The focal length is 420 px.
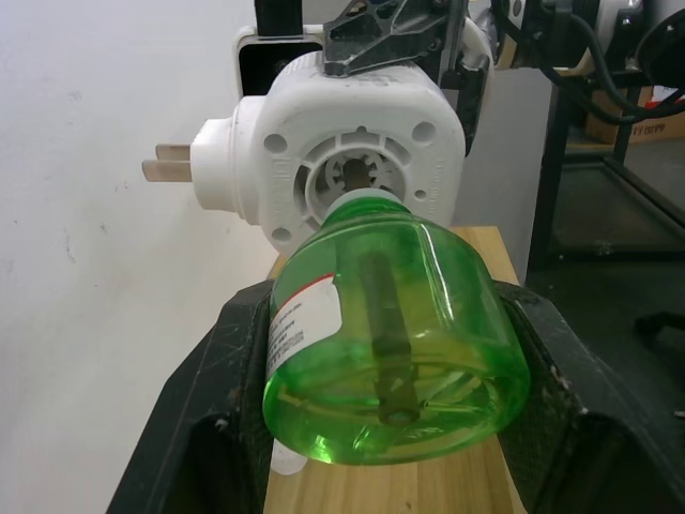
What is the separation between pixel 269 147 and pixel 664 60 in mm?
286

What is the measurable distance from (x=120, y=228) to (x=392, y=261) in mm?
319

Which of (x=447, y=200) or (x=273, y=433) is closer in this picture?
(x=273, y=433)

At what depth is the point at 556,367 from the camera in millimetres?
60

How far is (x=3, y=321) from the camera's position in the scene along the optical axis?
235mm

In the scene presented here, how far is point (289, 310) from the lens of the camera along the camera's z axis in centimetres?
6.9

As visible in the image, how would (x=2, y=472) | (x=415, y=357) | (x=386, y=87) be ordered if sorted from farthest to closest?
(x=2, y=472), (x=386, y=87), (x=415, y=357)

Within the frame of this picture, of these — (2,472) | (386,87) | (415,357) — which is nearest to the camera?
(415,357)

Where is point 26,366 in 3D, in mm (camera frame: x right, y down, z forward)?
(-190, 66, 247)

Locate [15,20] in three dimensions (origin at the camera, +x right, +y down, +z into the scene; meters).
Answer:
(-0.195, -0.140, 0.247)

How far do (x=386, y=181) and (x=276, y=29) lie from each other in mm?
112

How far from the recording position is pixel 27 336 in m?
0.249

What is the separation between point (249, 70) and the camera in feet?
0.620

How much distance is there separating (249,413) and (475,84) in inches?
5.47

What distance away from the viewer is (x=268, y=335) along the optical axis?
0.236 feet

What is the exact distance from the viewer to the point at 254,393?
63mm

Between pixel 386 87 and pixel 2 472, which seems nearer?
pixel 386 87

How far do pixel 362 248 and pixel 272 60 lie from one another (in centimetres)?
15.1

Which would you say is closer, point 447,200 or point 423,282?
point 423,282

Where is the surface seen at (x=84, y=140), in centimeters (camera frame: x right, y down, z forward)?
(-18.5, -8.2, 29.5)

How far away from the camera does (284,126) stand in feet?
0.329

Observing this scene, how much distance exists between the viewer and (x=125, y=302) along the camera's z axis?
330 mm
